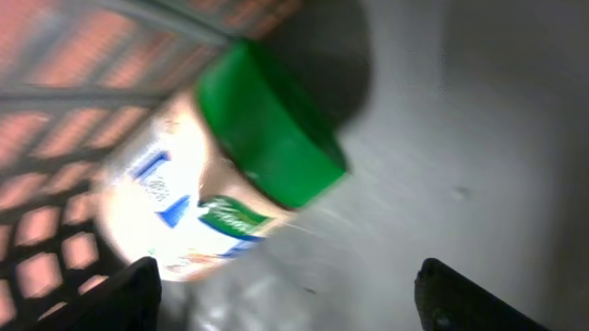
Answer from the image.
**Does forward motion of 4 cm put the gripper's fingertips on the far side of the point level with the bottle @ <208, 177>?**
yes

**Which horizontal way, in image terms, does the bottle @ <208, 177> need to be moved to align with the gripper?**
right

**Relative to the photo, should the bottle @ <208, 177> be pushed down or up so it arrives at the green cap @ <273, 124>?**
up

